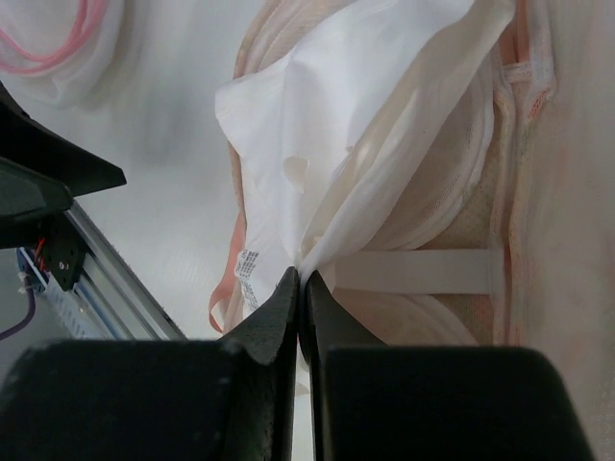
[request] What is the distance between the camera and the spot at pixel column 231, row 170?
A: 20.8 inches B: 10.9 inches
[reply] B
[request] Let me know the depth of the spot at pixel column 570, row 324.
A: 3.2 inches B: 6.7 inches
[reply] B
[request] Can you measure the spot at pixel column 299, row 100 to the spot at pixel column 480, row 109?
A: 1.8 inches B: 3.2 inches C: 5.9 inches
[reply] B
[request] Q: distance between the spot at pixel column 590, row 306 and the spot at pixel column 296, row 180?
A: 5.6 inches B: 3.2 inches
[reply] A
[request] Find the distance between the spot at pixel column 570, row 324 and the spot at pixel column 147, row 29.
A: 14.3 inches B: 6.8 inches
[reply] A
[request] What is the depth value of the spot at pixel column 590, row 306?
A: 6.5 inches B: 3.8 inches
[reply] A
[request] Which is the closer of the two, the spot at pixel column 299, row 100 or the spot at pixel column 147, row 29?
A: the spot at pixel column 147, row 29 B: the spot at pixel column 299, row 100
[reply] B
